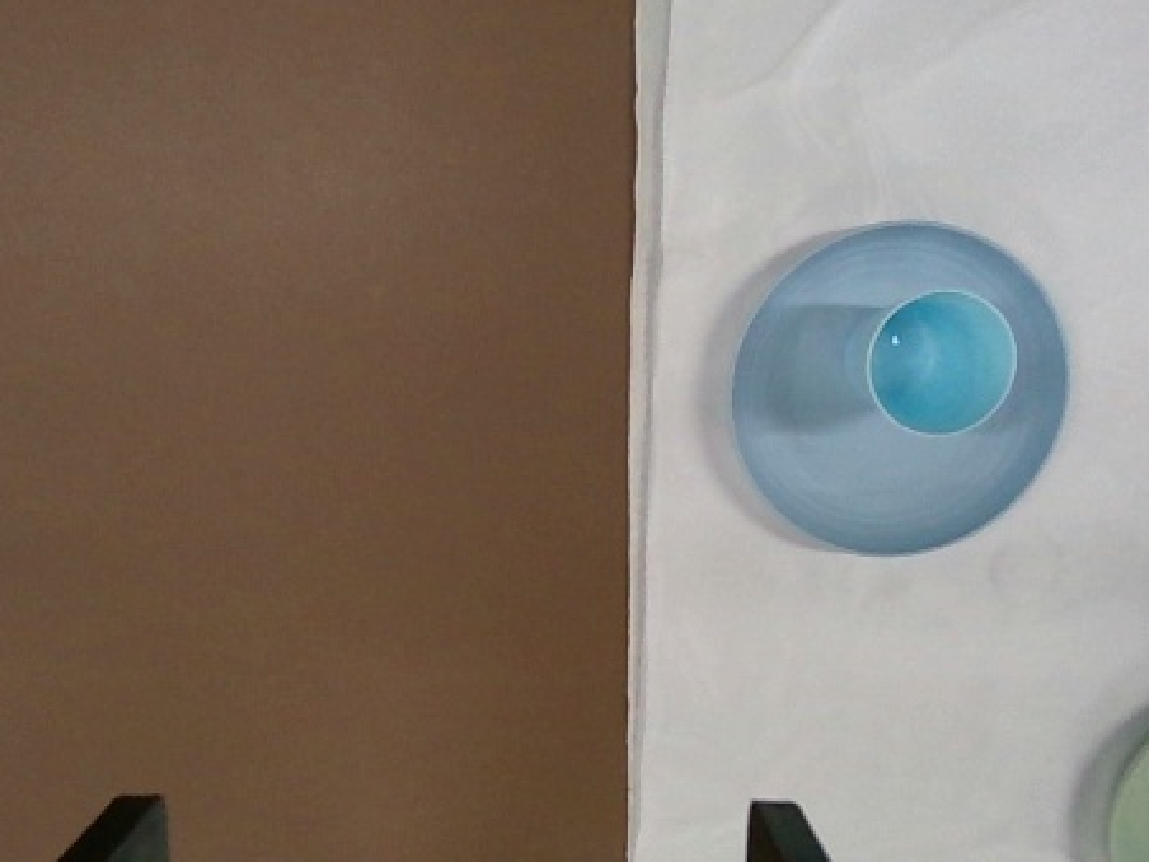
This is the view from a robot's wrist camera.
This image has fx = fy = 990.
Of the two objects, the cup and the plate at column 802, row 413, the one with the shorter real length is the cup.
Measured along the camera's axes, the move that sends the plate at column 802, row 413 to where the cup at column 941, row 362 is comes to 74 mm right, 28 mm up and 28 mm back.
